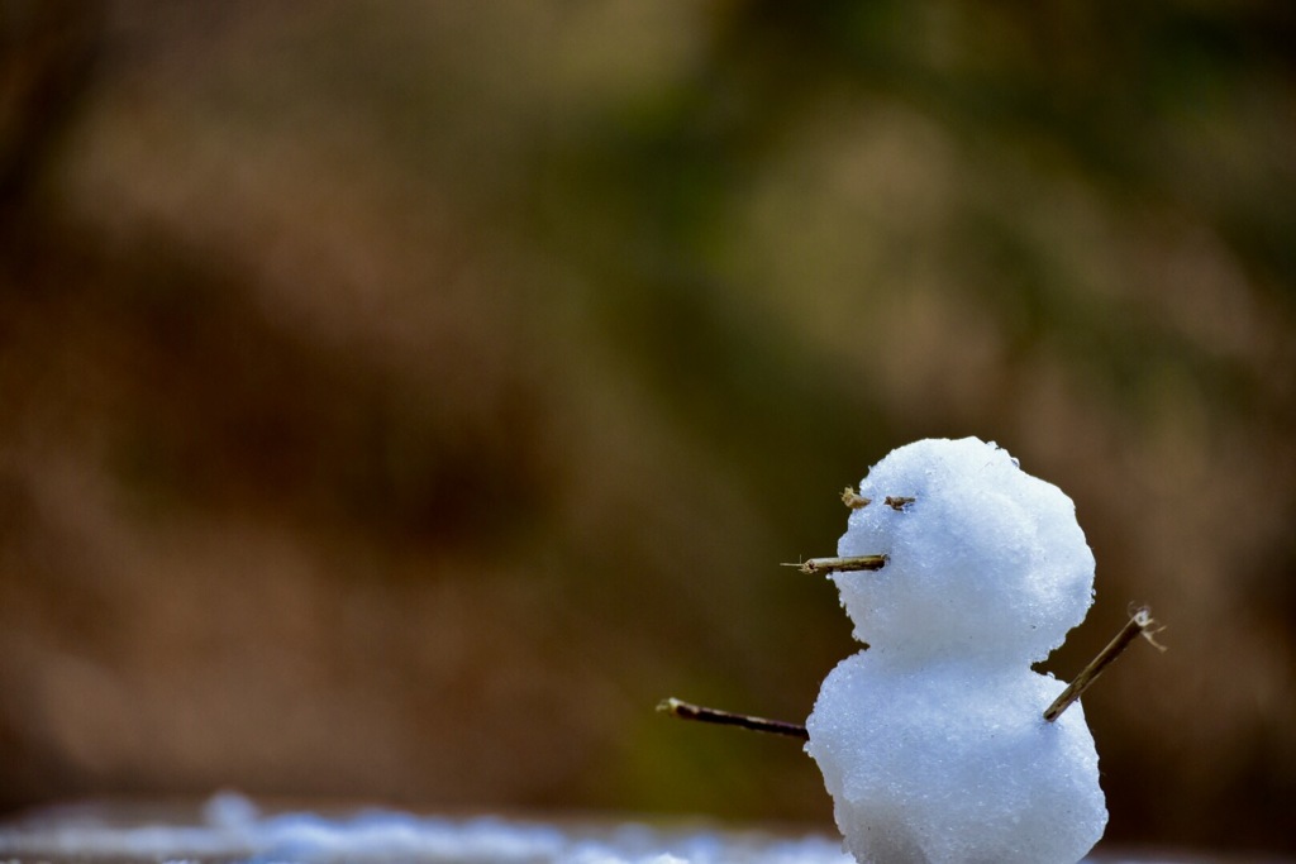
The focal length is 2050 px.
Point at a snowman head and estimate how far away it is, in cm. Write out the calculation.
Position in the image: (963, 557)
Opposite edges: (849, 526), (1092, 591)
Size in the image = sqrt((1092 - 849)**2 + (591 - 526)**2) = 252 px
Physical size ~ 6.6 cm
Distance = focal length * physical size / size in the image = 2050 * 6.6 / 252 = 53.7 cm
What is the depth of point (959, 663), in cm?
53.7
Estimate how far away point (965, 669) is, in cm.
53.6
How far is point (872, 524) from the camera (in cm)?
54.5
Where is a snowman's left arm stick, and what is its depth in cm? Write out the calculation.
Position in the image: (732, 719)
Opposite edges: (657, 705), (809, 734)
Size in the image = sqrt((809 - 657)**2 + (734 - 705)**2) = 155 px
Physical size ~ 4.0 cm
Distance = focal length * physical size / size in the image = 2050 * 4.0 / 155 = 52.9 cm
